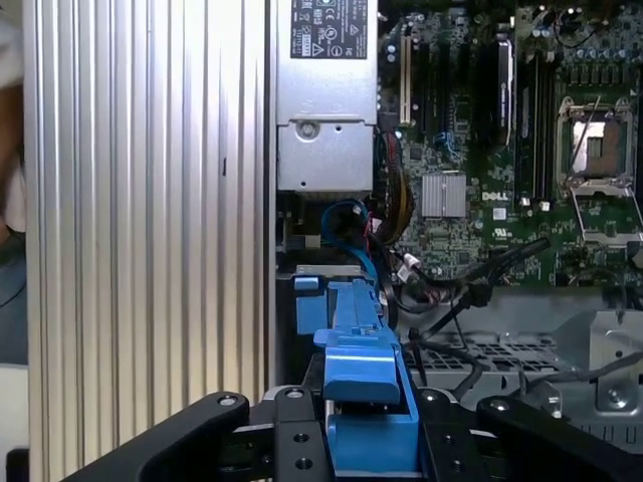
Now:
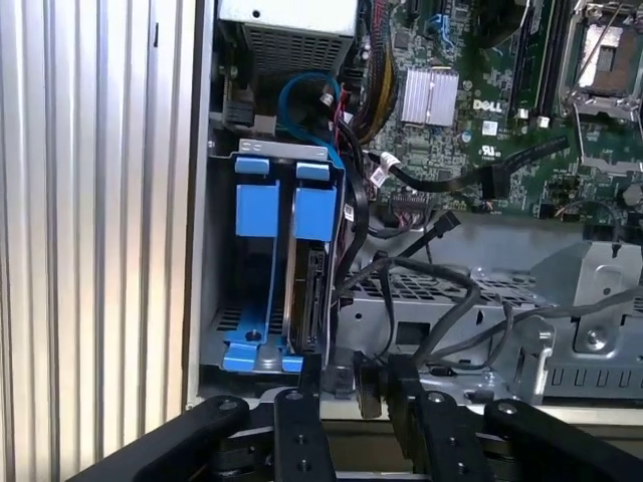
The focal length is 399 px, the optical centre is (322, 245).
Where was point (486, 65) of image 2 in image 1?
[489, 164]
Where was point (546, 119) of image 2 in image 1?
[546, 204]
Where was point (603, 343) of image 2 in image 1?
[624, 402]
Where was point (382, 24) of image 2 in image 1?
[395, 158]
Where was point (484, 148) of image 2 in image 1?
[497, 230]
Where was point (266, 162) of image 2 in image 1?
[316, 280]
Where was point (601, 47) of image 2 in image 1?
[588, 138]
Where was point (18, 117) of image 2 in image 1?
[126, 239]
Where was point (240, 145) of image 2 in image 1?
[297, 268]
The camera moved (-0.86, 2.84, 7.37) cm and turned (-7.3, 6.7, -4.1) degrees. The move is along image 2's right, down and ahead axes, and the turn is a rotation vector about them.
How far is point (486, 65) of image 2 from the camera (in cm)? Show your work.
Same point in image 1: (489, 164)
Lens distortion: small
Corrected for the turn = (489, 164) rotated by (7.3, -6.7, 4.1) degrees = (448, 125)
Disparity in y = 125 − 65 = 60 px
Pixels from centre = 125 − 245 = -120 px
Depth = (focal length × move down − pixels from centre × move ahead) / disparity = (399 × 2.84 − (-120) × 7.37) / 60 = (1133.16 − (-884.4)) / 60 = 2017.56 / 60 = 33.6 cm
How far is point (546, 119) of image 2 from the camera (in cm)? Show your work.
Same point in image 1: (546, 204)
Lens distortion: small
Corrected for the turn = (546, 204) rotated by (7.3, -6.7, 4.1) degrees = (496, 170)
Disparity in y = 170 − 119 = 51 px
Pixels from centre = 170 − 245 = -75 px
Depth = (focal length × move down − pixels from centre × move ahead) / disparity = (399 × 2.84 − (-75) × 7.37) / 51 = (1133.16 − (-552.75)) / 51 = 1685.91 / 51 = 33.1 cm
